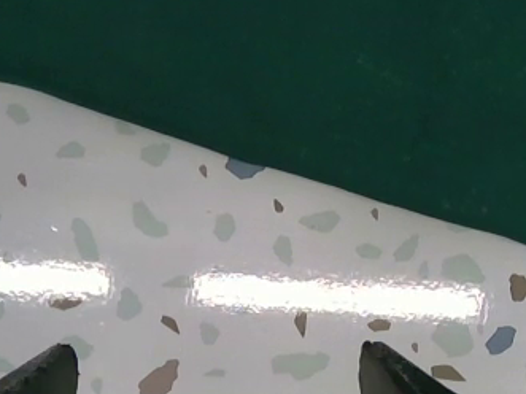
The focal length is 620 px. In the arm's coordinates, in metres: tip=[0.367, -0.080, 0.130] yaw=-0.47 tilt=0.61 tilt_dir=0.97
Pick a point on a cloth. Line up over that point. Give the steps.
Cloth: at (502, 48)
Spot straight below the gripper: (204, 242)
Gap right in the picture ≈ 0.120 m
Gap up in the picture ≈ 0.080 m
Picture right, in the arm's axes = (cos(yaw), sin(yaw)) = (cos(-0.47), sin(-0.47)) = (0.892, -0.453)
Picture up, in the arm's axes = (-sin(yaw), cos(yaw)) = (0.453, 0.892)
Move = gap right * picture right + gap up * picture up = 0.120 * (0.892, -0.453) + 0.080 * (0.453, 0.892) = (0.143, 0.017) m
New position = tip + move = (0.367, -0.080) + (0.143, 0.017) = (0.510, -0.063) m
Length of the move = sqrt(0.143^2 + 0.017^2) = 0.144 m
Lined up before the move (within 0.02 m)? 0.144 >= 0.02, so no
